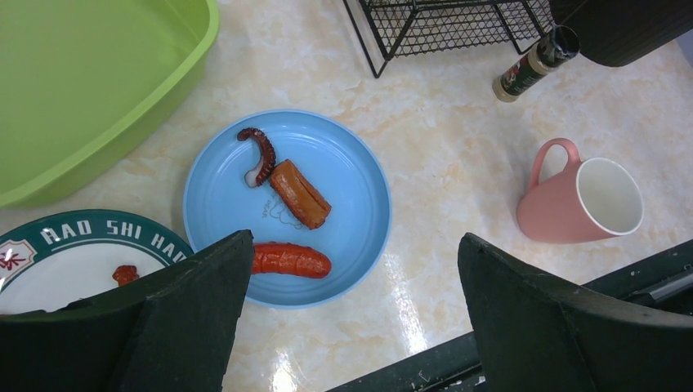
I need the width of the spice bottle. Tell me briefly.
In reality, the spice bottle is 3.5 cm wide.
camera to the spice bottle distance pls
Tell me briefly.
The distance between the lens and the spice bottle is 39.3 cm.
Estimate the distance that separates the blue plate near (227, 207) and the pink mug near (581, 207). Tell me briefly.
From the blue plate near (227, 207) to the pink mug near (581, 207) it is 34.1 cm.
